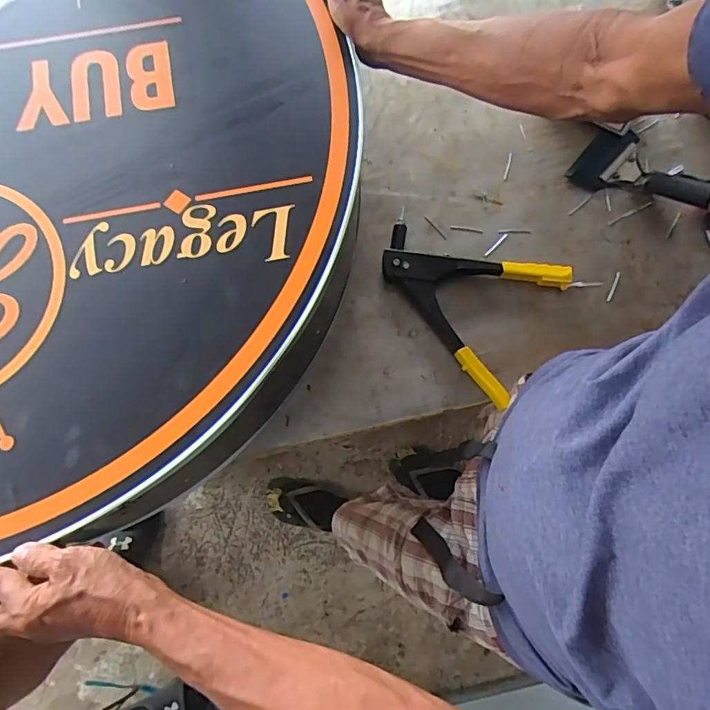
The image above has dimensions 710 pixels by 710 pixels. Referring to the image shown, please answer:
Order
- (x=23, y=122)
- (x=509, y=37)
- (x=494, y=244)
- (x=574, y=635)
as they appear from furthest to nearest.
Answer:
1. (x=494, y=244)
2. (x=23, y=122)
3. (x=509, y=37)
4. (x=574, y=635)

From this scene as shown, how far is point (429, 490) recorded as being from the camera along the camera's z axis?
127.8cm

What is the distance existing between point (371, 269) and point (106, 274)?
0.313m

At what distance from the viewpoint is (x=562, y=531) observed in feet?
1.087

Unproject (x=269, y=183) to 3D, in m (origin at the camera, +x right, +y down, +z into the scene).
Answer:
(-0.085, -0.171, 0.489)

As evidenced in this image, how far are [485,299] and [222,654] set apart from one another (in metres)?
0.485

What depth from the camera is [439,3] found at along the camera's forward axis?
29.74 inches

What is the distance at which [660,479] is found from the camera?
0.251 metres

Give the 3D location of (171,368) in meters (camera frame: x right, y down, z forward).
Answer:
(-0.167, 0.012, 0.448)

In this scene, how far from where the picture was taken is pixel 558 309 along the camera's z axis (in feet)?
2.062

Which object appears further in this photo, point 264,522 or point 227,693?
point 264,522

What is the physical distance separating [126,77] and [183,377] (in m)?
0.335

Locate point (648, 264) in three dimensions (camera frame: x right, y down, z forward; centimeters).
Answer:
(38.1, -11.8, 63.7)

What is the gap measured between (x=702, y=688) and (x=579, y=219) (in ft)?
1.911

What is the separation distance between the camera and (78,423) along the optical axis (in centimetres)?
43.2

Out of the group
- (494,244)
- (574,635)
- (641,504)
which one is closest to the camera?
(641,504)

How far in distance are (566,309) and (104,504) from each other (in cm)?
55.8

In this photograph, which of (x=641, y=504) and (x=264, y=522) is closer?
(x=641, y=504)

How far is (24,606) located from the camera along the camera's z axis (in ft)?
1.181

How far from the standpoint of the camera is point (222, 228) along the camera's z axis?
1.575ft

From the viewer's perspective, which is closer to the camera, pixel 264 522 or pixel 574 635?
pixel 574 635

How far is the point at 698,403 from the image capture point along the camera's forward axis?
0.744 feet

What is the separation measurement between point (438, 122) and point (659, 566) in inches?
24.79
